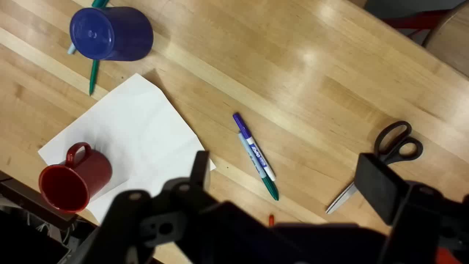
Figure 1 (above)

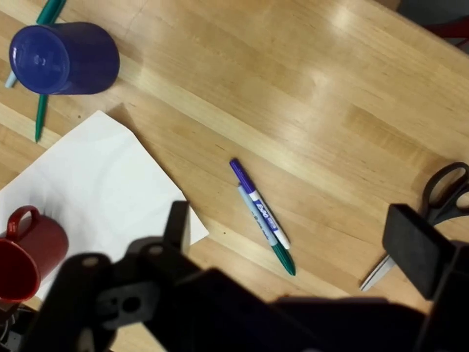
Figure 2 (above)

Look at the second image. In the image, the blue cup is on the left.
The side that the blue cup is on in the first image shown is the left.
